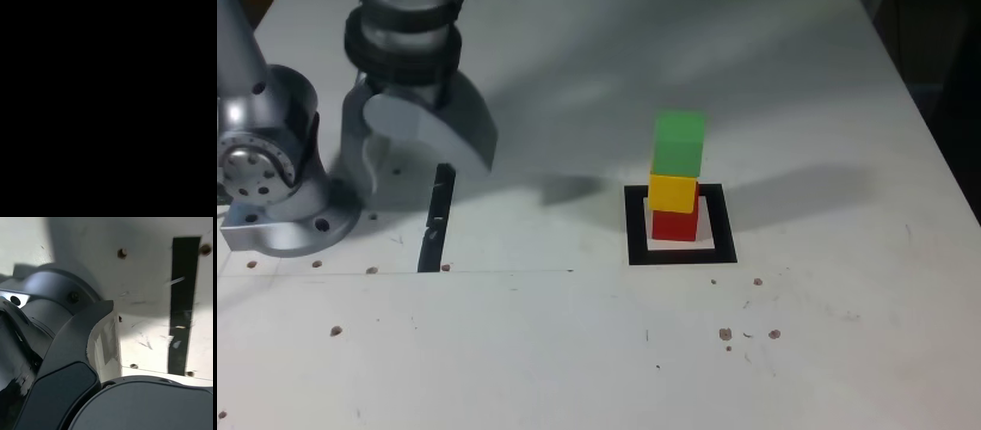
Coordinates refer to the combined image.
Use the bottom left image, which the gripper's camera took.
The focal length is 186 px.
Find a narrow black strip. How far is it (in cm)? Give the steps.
Position in the image: (184, 300)
Edge pixels: (170, 303), (192, 306)
Size in pixels = sqrt((192 - 170)^2 + (306 - 303)^2) = 22 px
Real size: about 1.9 cm
Distance from the camera = focal length * real size / size in pixels = 186 * 1.9 / 22 = 16.1 cm
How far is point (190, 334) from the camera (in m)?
0.182
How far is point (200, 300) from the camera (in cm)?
16.0
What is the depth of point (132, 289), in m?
0.173
